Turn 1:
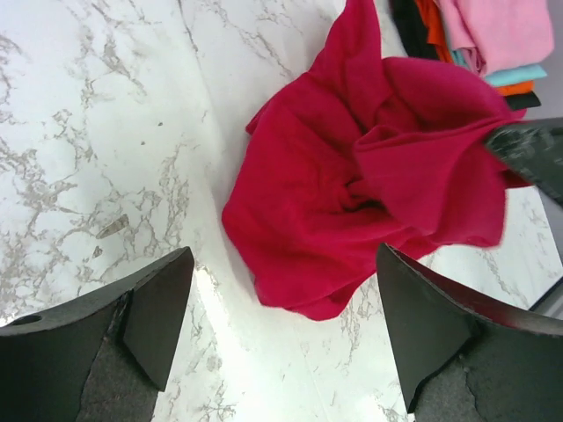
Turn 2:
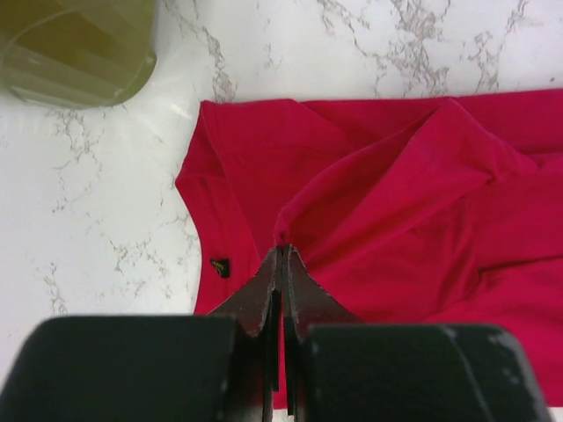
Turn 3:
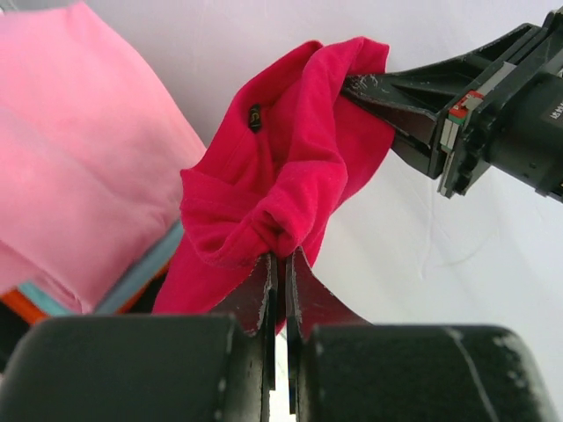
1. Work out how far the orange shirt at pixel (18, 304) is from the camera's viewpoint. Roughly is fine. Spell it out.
two hundred five millimetres
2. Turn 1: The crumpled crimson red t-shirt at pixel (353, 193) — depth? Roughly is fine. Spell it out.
two hundred forty-seven millimetres
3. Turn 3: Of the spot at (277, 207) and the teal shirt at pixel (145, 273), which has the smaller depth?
the spot at (277, 207)
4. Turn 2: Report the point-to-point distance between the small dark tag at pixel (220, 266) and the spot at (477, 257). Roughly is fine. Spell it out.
two hundred three millimetres
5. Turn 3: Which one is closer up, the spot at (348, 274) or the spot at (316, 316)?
the spot at (316, 316)
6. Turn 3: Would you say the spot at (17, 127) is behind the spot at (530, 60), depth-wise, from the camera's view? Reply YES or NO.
YES
